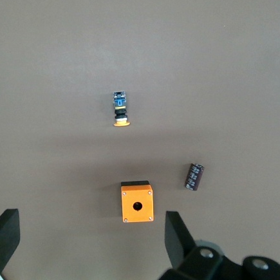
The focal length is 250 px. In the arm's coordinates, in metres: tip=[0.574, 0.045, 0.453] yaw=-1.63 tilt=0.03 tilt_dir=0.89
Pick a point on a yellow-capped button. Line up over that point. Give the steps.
Yellow-capped button: pixel (121, 109)
Spot straight below the gripper: (109, 132)
Error right in the picture ≈ 0.029 m
Error up in the picture ≈ 0.057 m
Picture right, in the arm's axes = (cos(yaw), sin(yaw)) = (cos(-1.63), sin(-1.63)) = (-0.059, -0.998)
Picture up, in the arm's axes = (-sin(yaw), cos(yaw)) = (0.998, -0.059)
Move = error right × picture right + error up × picture up = 0.029 × (-0.059, -0.998) + 0.057 × (0.998, -0.059) = (0.055, -0.032) m
Goal = tip + move = (0.574, 0.045) + (0.055, -0.032) = (0.629, 0.013) m
Length of the move = √(0.055² + (-0.032)²) = 0.064 m
Lined up before the move (within 0.02 m)? 0.064 ≥ 0.02, so no
